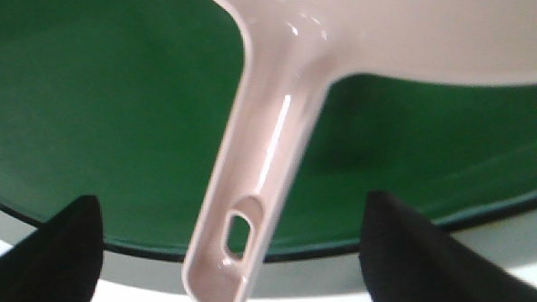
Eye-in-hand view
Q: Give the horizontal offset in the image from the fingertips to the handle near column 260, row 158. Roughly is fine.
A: 1 cm to the right
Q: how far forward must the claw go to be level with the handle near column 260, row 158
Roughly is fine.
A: approximately 4 cm
